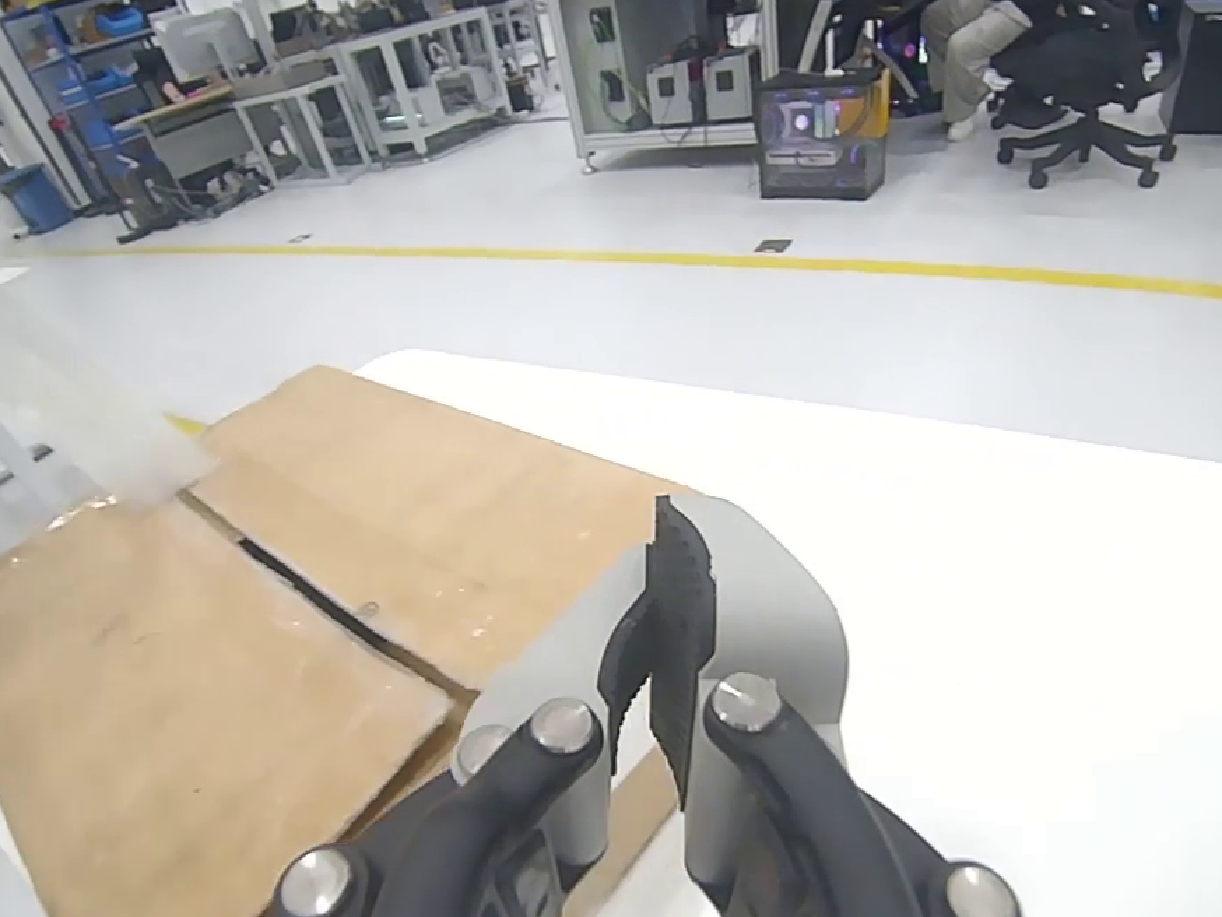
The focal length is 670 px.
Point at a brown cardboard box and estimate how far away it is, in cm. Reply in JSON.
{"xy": [175, 720], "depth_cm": 22.5}
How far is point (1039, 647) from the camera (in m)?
0.373
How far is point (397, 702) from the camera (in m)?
0.214
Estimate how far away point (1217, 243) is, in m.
1.956
